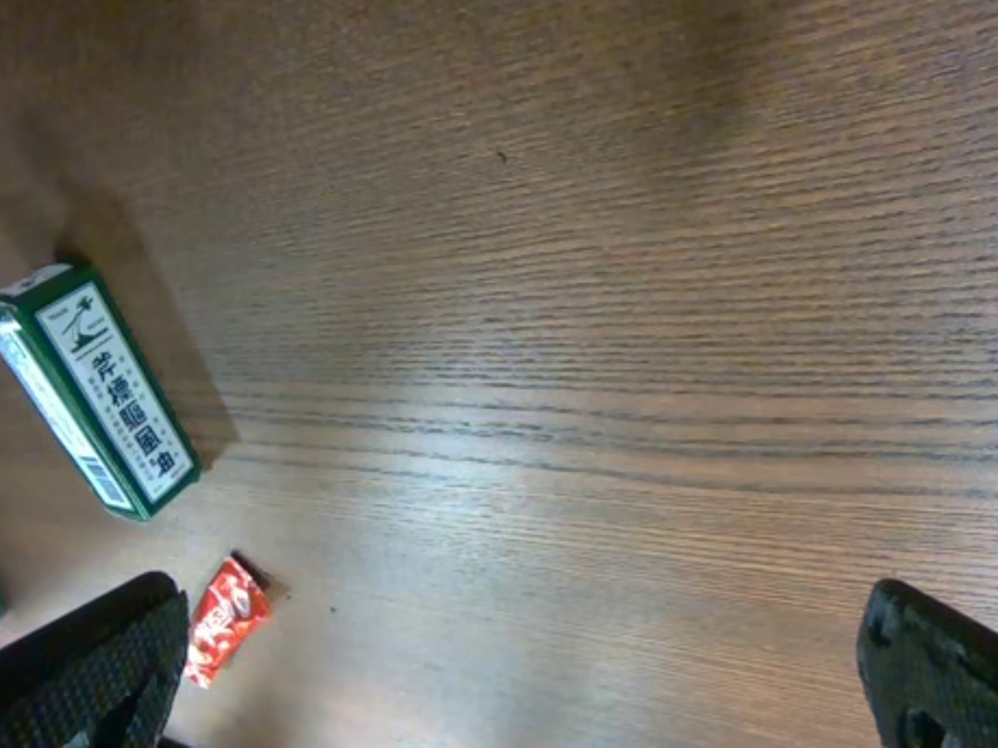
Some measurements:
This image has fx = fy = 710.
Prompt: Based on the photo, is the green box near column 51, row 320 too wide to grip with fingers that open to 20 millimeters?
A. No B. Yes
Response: B. Yes

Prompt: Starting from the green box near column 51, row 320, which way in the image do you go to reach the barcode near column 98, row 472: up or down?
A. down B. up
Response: A. down

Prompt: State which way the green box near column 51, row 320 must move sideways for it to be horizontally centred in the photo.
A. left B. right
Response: B. right

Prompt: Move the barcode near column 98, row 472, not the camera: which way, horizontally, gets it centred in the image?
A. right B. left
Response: A. right

